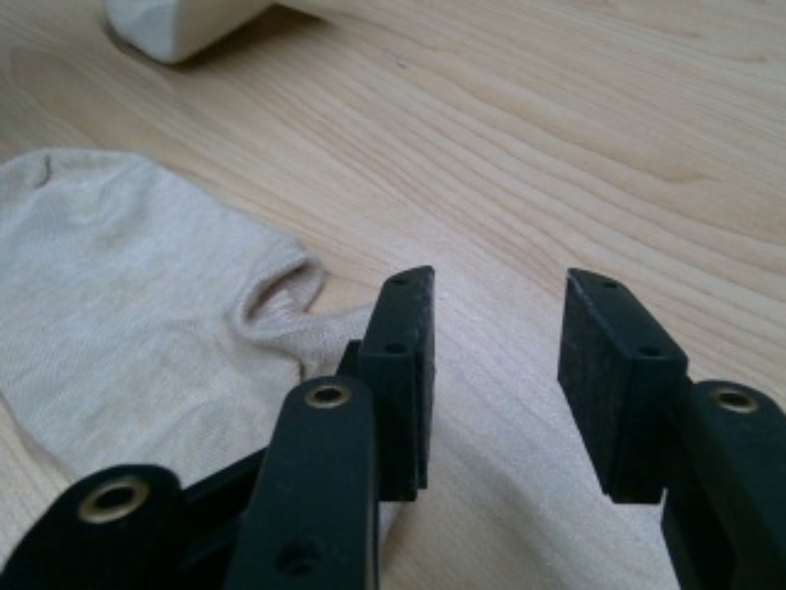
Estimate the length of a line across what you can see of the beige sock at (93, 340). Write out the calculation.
Physical span: about 8.2 cm
Edge pixels: (18, 422), (220, 204)
Apparent span = sqrt((220 - 18)^2 + (422 - 204)^2) = 297 px
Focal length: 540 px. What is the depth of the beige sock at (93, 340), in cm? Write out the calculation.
Depth = focal length * physical span / apparent span = 540 * 8.2 / 297 = 14.9 cm
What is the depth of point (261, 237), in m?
0.169
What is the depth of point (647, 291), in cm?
16.2
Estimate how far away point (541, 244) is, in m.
0.173
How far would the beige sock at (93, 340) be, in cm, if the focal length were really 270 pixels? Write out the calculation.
Depth = focal length * physical span / apparent span = 270 * 8.2 / 297 = 7.5 cm
